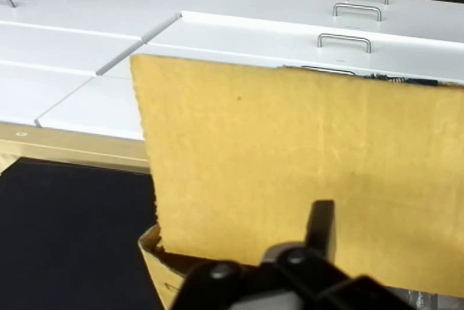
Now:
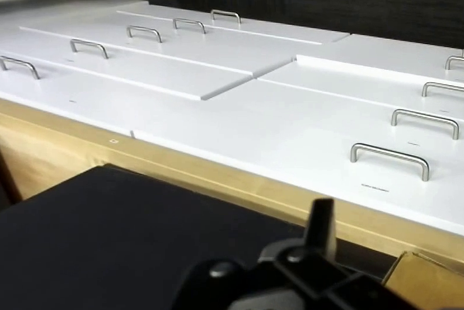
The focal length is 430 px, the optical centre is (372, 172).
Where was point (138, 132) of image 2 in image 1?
[44, 121]
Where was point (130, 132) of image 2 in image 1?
[34, 122]
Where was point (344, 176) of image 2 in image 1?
hidden
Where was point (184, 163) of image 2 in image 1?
[112, 147]
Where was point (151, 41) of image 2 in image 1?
[2, 6]
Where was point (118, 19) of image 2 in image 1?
out of view
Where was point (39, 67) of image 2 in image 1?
out of view
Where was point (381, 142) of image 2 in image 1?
hidden
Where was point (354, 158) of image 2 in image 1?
hidden
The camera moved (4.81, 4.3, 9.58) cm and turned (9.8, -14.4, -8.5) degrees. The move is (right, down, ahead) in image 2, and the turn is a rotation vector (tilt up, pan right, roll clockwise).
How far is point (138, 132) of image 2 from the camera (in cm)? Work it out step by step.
Match in image 1: (44, 121)
Lens distortion: small
With the camera's turn undone = (44, 121) rotated by (-9.8, 14.4, 8.5) degrees = (197, 163)
Shift in x = 197 − 138 = 59 px
Pixels from centre = 197 − 372 = -175 px
Depth = (focal length × move right − pixels from centre × move ahead) ÷ shift = (430 × 4.81 − (-175) × 9.58) ÷ 59 = (2068.3 − (-1676.5)) ÷ 59 = 3744.8 ÷ 59 = 63.5 cm
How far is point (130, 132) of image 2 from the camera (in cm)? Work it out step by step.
Match in image 1: (34, 122)
Lens distortion: small
With the camera's turn undone = (34, 122) rotated by (-9.8, 14.4, 8.5) degrees = (189, 163)
Shift in x = 189 − 130 = 59 px
Pixels from centre = 189 − 372 = -183 px
Depth = (focal length × move right − pixels from centre × move ahead) ÷ shift = (430 × 4.81 − (-183) × 9.58) ÷ 59 = (2068.3 − (-1753.14)) ÷ 59 = 3821.44 ÷ 59 = 64.8 cm
